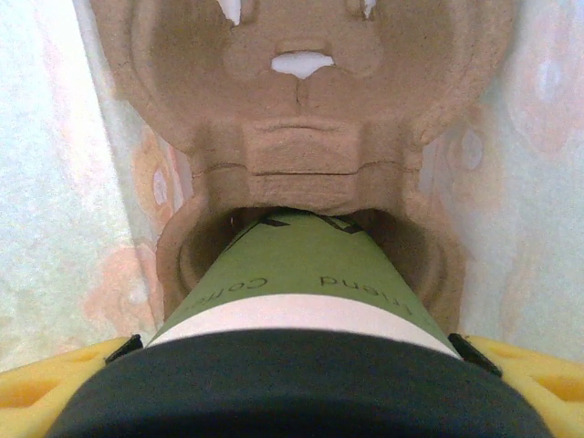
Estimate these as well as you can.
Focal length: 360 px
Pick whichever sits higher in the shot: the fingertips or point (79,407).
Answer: the fingertips
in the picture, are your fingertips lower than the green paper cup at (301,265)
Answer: yes
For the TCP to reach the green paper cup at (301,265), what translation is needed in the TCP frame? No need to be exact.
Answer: 0 cm to the right, 2 cm up, 1 cm forward
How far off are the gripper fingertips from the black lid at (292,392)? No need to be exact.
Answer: 4 cm
